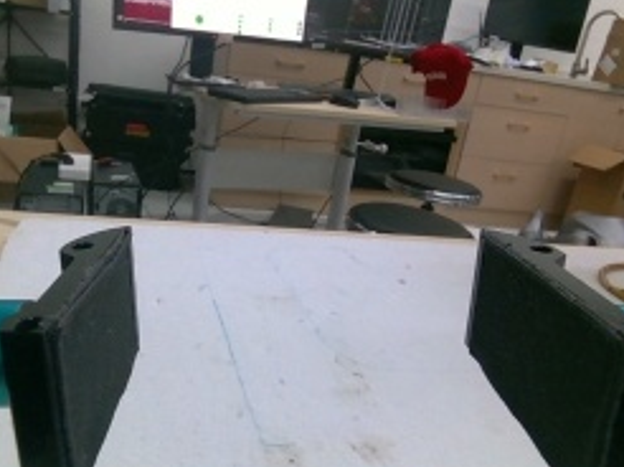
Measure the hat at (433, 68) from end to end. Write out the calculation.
Real span ≈ 20.2 cm
Endpoints: (411, 57), (466, 84)
Span in the image = √((466 - 411)² + (84 - 57)²) = 61 px
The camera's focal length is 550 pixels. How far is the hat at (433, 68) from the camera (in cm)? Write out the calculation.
Distance = focal length × real span / span in the image = 550 × 20.2 / 61 = 182.1 cm
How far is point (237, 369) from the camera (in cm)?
26.8
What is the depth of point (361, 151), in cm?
281.4
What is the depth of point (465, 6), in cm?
324.8
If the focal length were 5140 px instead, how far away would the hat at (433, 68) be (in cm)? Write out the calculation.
Distance = focal length × real span / span in the image = 5140 × 20.2 / 61 = 1702.1 cm
